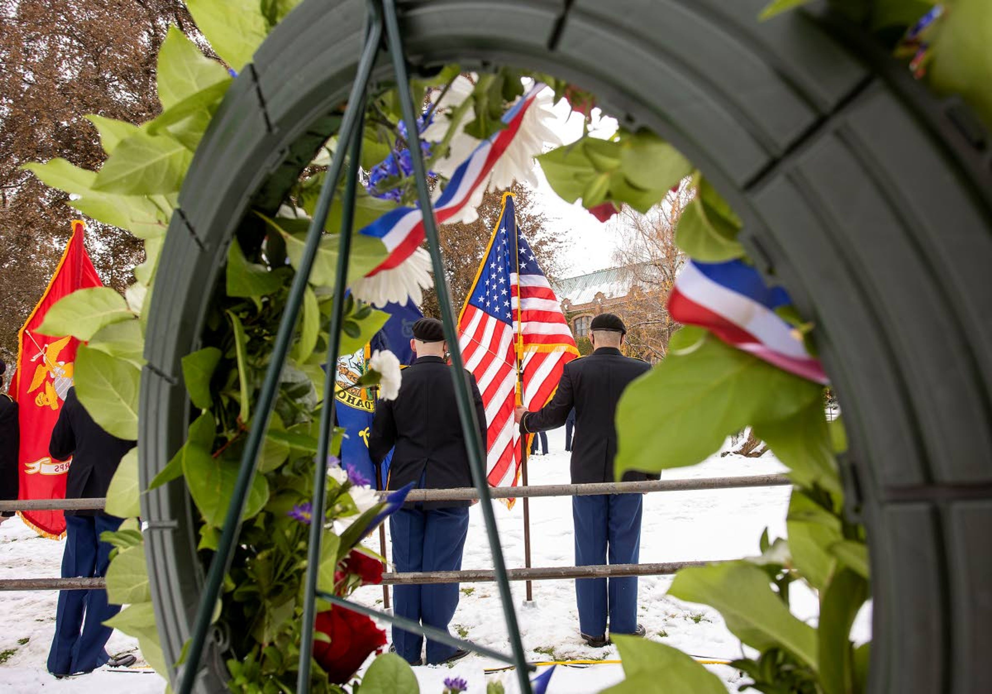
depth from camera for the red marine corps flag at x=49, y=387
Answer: Roughly 4.94 meters.
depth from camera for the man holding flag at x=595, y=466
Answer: Roughly 4.00 meters.
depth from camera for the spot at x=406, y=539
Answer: Roughly 3.96 meters.
